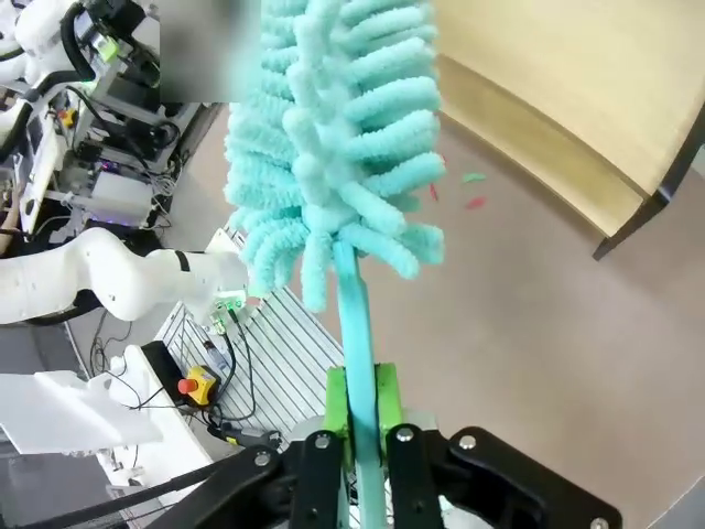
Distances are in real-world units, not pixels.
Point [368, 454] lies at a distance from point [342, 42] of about 12.4 cm.
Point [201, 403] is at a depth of 90.8 cm.
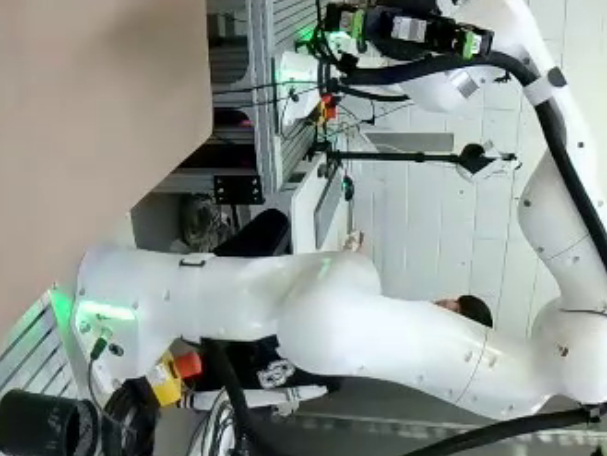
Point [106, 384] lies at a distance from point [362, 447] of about 266.2 cm.
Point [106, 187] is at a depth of 70.1 cm.
